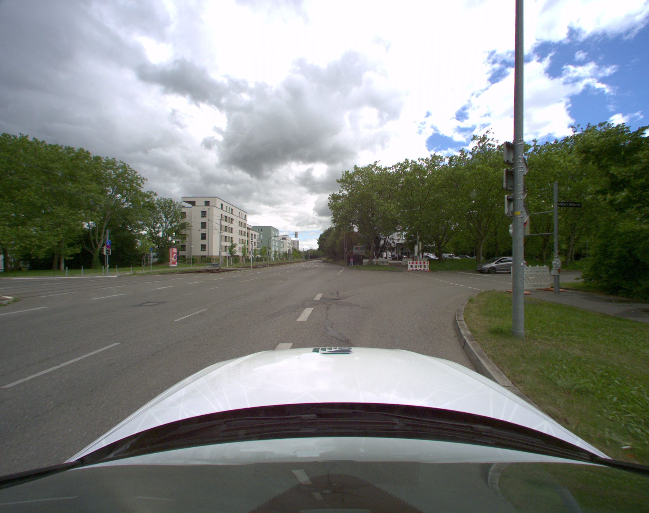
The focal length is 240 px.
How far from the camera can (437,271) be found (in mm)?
25238

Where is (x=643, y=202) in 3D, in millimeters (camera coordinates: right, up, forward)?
(12502, 2081, 9656)

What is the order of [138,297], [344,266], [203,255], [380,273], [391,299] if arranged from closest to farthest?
[391,299]
[138,297]
[380,273]
[344,266]
[203,255]

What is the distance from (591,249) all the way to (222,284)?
1779 centimetres

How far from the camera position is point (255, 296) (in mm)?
9657

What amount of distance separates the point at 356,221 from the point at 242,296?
3058 cm

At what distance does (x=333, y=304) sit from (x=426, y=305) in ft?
9.34

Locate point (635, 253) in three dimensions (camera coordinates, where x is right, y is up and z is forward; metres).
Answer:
(10.72, 0.06, 8.48)

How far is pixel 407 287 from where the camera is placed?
1211cm

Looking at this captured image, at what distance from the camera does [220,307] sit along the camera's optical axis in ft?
24.7

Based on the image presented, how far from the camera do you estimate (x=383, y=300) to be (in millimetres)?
8368

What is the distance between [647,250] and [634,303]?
260cm

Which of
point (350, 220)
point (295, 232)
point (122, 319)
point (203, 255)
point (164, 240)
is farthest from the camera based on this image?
point (203, 255)

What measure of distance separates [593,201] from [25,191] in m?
47.4

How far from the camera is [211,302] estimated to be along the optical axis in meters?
8.59

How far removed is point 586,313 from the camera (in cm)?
595

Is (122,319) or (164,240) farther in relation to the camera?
(164,240)

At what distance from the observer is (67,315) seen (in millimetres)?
6899

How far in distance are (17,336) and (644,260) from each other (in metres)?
17.4

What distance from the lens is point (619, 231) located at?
9.62 meters

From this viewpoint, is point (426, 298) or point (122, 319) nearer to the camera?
point (122, 319)

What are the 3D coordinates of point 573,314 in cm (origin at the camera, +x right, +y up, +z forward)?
(587, -141, 583)

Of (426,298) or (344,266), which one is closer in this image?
(426,298)
